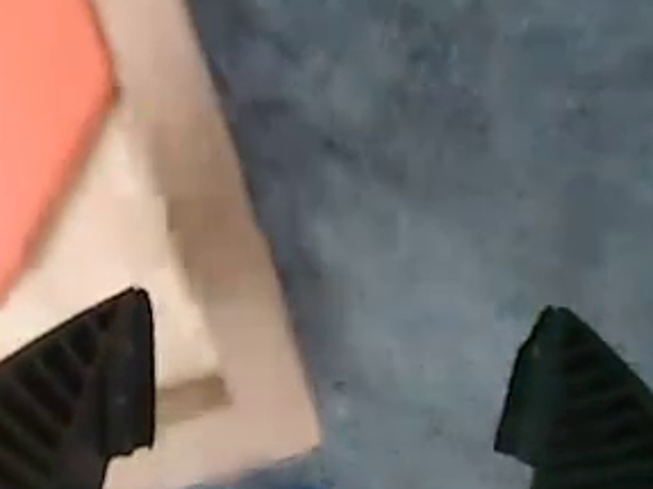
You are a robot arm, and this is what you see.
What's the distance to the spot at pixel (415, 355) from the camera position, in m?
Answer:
About 0.147m
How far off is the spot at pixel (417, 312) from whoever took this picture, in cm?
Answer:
About 14.4cm
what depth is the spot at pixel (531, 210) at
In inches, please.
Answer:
About 5.5in
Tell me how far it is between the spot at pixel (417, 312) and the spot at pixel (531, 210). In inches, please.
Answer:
About 0.8in
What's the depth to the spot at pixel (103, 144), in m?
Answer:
About 0.130m
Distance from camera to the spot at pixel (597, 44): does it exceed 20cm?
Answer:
No
